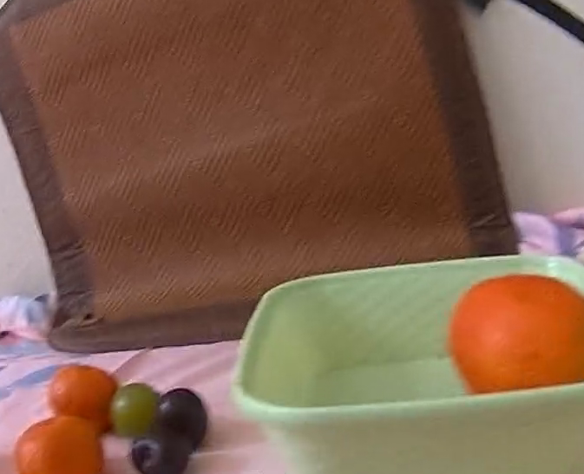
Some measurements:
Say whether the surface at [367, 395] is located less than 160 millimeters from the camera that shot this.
No

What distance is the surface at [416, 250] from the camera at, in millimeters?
495

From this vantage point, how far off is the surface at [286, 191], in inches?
19.8

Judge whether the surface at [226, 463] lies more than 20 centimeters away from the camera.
Yes

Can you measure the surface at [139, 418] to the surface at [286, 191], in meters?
0.250

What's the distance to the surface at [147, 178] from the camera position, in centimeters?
51.9

